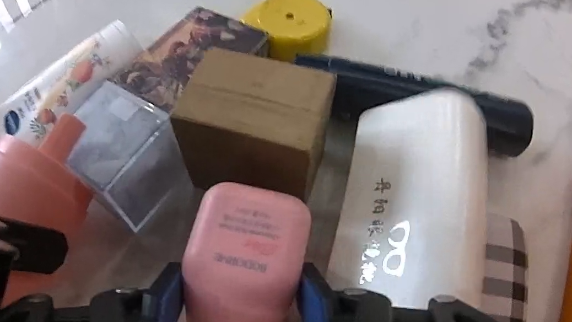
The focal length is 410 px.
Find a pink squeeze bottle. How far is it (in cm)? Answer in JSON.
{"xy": [249, 237], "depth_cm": 14.0}
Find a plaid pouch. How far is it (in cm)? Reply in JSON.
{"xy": [503, 302], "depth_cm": 14.4}
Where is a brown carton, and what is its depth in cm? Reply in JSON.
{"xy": [249, 120], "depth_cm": 15.2}
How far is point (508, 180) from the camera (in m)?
0.194
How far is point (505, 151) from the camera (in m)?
0.186
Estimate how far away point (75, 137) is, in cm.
16.3
